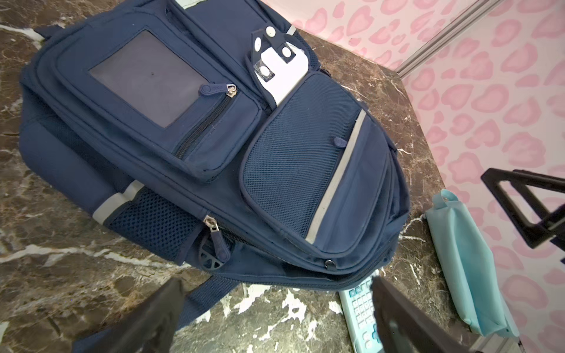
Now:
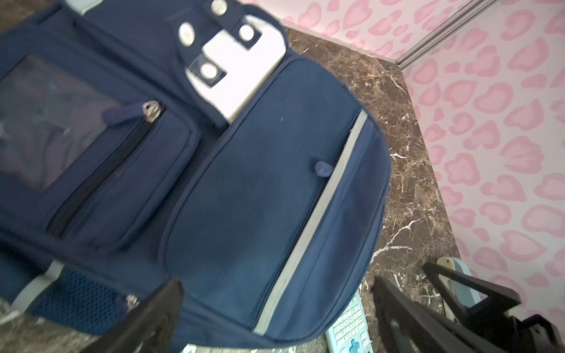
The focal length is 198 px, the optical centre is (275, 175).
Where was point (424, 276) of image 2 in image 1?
[439, 270]
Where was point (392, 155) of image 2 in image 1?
[398, 150]
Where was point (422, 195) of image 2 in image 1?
[429, 190]
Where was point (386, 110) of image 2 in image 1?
[389, 109]
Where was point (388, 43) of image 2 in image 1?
[387, 53]
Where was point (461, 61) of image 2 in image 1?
[456, 67]
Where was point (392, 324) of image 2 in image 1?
on the gripper
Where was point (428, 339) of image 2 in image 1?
on the gripper
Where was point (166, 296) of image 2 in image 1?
on the gripper
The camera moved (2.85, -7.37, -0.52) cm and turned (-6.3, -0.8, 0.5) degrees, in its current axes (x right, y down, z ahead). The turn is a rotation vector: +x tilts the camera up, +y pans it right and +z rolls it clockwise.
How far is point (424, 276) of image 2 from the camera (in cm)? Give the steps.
Match in image 1: (439, 270)
Lens distortion: small, but non-square pixels can throw off triangulation
Estimated depth ≈ 45.7 cm
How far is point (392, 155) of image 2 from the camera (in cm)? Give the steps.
Match in image 1: (398, 150)
Lens distortion: small
Without the rotation = (398, 150) rotated by (6.3, 0.8, -0.5) degrees = (404, 126)
Shift in y = 126 − 155 = -29 px
Pixels from centre = 126 − 175 = -49 px
Depth = (focal length × move down − pixels from centre × move ahead) ÷ shift = (198 × (-7.37) − (-49) × (-0.52)) ÷ (-29) = (-1459.26 − 25.48) ÷ (-29) = -1484.74 ÷ (-29) = 51.2 cm
